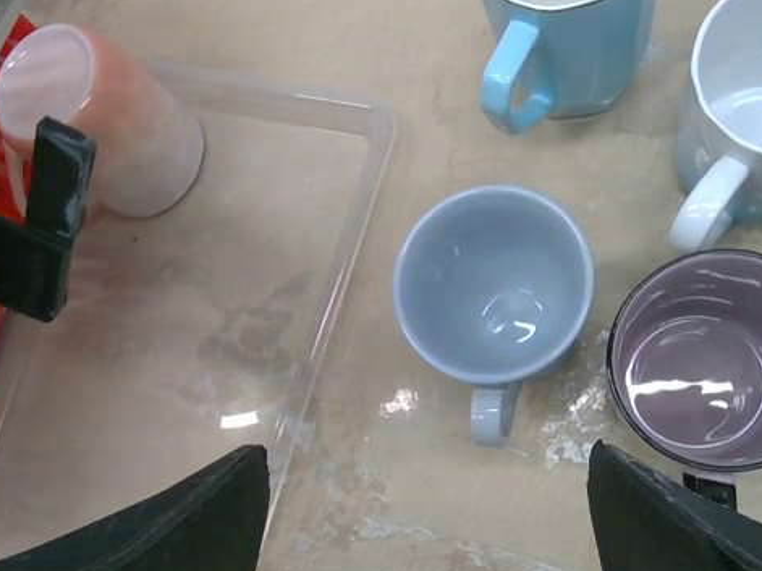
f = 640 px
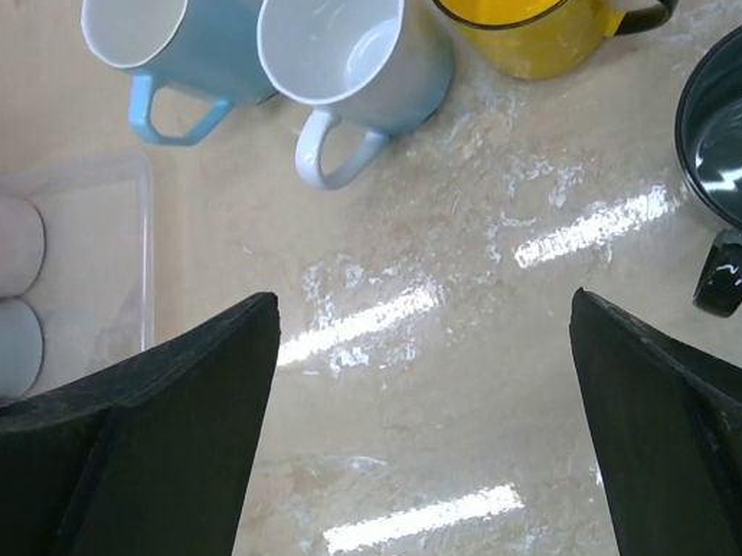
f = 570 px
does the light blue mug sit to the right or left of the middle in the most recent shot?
Left.
